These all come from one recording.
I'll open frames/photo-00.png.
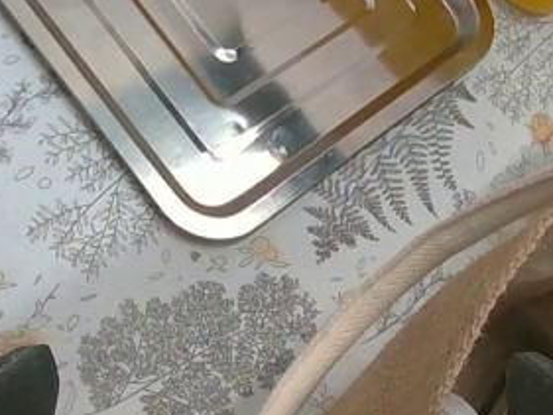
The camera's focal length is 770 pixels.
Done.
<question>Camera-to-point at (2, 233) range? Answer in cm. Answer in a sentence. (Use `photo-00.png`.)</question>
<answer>Judging by eye, the point at (2, 233) is 39.1 centimetres from the camera.</answer>
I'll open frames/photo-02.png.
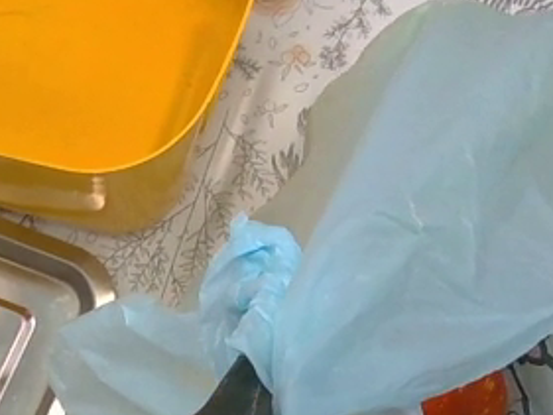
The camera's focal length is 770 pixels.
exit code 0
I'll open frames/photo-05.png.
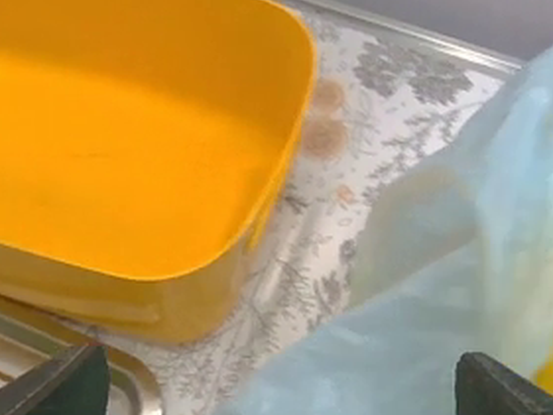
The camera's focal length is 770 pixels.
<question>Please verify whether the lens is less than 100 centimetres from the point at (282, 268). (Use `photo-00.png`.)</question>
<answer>yes</answer>
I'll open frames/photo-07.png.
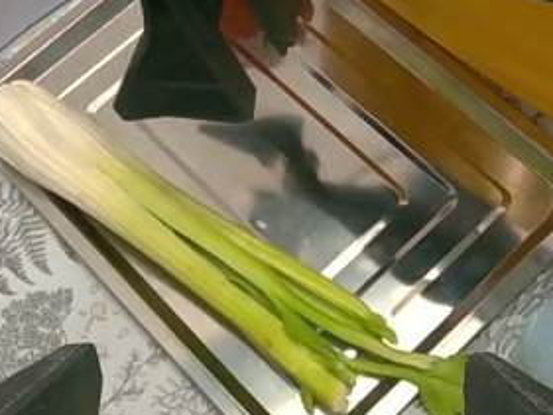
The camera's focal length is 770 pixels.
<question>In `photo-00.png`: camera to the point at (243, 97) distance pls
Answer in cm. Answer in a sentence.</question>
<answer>The point at (243, 97) appears at a camera distance of 45.0 centimetres.</answer>
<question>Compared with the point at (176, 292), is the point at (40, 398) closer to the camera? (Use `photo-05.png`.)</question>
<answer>yes</answer>
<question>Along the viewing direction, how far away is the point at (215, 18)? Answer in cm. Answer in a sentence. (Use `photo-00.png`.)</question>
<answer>The distance between the lens and the point at (215, 18) is 45.9 centimetres.</answer>
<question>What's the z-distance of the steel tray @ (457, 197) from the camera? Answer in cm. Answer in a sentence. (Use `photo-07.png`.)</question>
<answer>The steel tray @ (457, 197) is at a depth of 47.7 centimetres.</answer>
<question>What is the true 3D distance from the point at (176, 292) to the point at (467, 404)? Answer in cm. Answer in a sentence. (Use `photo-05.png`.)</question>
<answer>The actual distance between the point at (176, 292) and the point at (467, 404) is close to 27.6 centimetres.</answer>
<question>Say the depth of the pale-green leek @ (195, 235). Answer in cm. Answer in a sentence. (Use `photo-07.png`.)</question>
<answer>The depth of the pale-green leek @ (195, 235) is 44.7 centimetres.</answer>
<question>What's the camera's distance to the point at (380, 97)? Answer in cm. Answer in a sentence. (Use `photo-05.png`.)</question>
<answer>The camera is separated from the point at (380, 97) by 59.5 centimetres.</answer>
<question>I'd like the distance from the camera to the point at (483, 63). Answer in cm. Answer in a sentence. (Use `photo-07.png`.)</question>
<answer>The camera is separated from the point at (483, 63) by 48.4 centimetres.</answer>
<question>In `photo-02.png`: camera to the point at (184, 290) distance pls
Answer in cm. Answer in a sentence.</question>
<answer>Judging by eye, the point at (184, 290) is 43.5 centimetres from the camera.</answer>
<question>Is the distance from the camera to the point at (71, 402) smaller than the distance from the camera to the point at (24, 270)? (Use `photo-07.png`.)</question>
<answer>yes</answer>
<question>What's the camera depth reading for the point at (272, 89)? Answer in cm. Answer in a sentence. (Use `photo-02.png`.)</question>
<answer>Judging by eye, the point at (272, 89) is 48.7 centimetres from the camera.</answer>
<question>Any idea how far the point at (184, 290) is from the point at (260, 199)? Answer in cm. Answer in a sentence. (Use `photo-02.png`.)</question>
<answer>The 3D distance between the point at (184, 290) and the point at (260, 199) comes to 7.0 centimetres.</answer>
